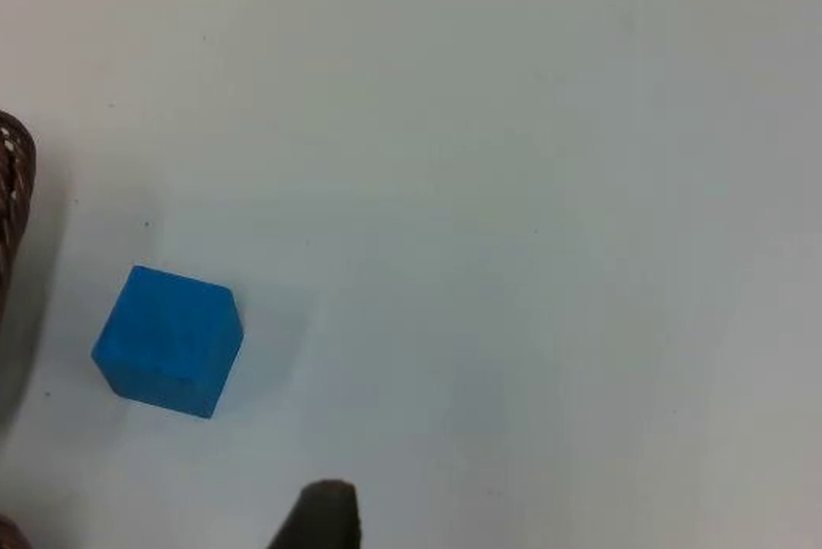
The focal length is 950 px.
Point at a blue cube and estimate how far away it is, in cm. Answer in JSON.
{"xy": [169, 340], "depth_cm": 43.0}
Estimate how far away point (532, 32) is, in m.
0.60
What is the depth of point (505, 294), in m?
0.50
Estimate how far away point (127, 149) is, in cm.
54.4
